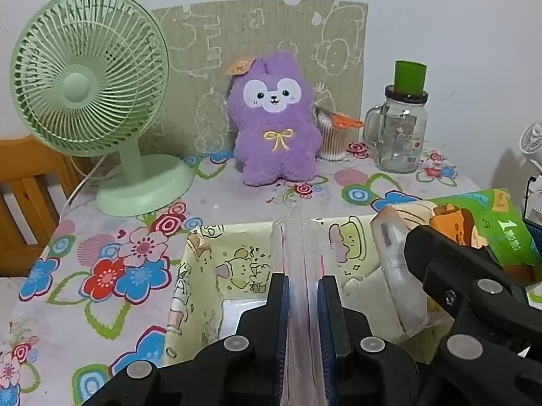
Which vertical rule-of-thirds line is the pack farther from: right or left?
[A] right
[B] left
[B]
Suppose a camera move to centre the green desk fan is too small. Which side of centre will the green desk fan still be on, left or right?
[A] left
[B] right
[A]
Dragging a cursor across the photo from the left edge to the right edge, which would it pass first, the pack or the green desk fan?
[A] the pack
[B] the green desk fan
[B]
